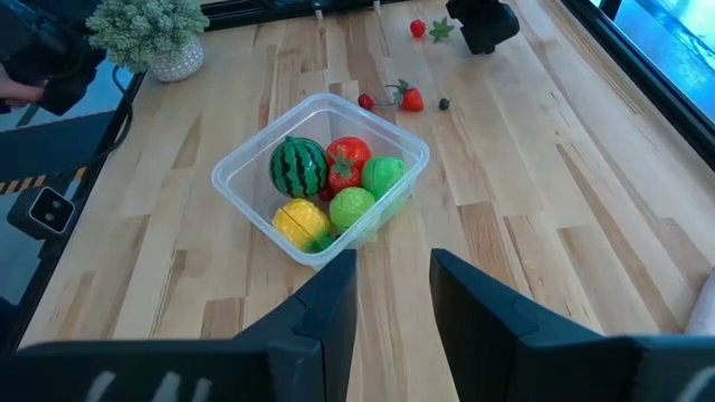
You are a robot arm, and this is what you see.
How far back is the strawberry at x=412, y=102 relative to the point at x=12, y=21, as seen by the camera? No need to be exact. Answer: 16 centimetres.
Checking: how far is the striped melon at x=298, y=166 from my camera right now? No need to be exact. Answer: 37 centimetres.
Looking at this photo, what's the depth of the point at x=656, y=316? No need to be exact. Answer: 31 centimetres.
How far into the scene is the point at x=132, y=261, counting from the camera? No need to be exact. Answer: 40 centimetres.
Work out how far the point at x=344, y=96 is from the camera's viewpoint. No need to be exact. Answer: 55 centimetres.
